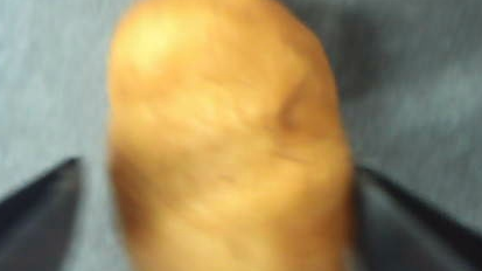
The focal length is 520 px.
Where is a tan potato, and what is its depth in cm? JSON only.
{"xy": [230, 158], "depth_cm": 10.6}
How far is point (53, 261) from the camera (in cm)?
11.2
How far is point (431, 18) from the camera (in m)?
0.15
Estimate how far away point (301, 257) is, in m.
0.11
